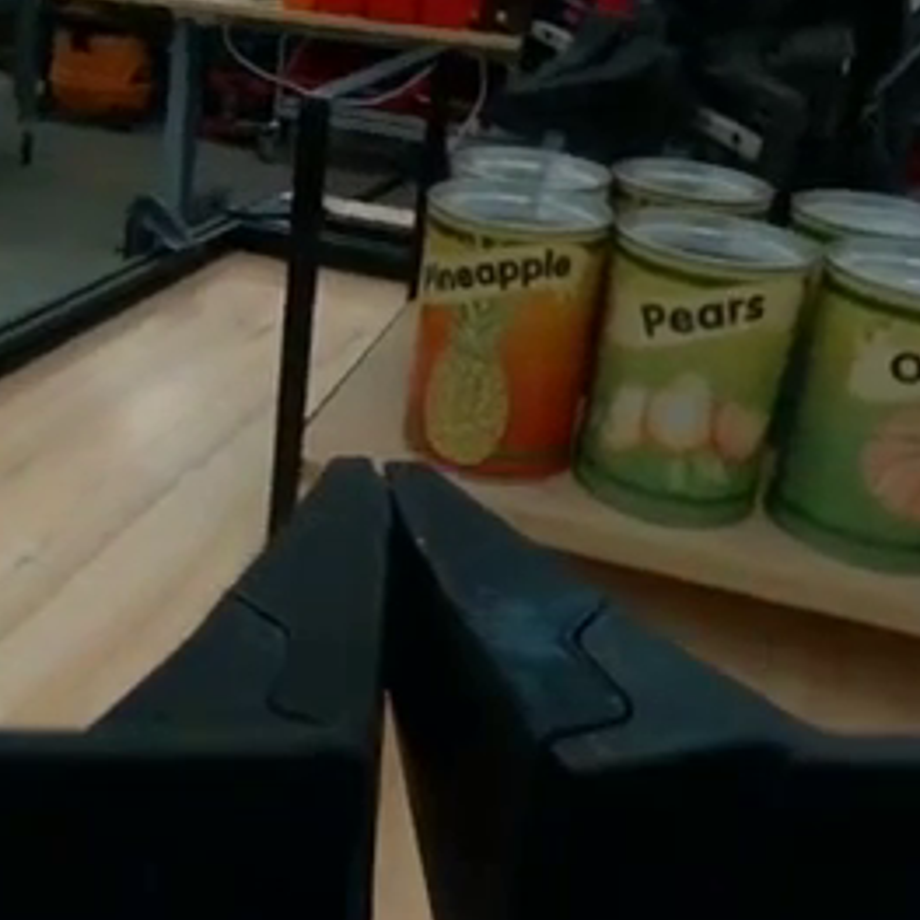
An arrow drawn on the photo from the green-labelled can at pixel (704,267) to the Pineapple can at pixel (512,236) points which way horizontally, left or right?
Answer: left
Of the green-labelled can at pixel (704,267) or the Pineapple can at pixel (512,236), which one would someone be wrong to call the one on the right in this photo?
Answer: the Pineapple can
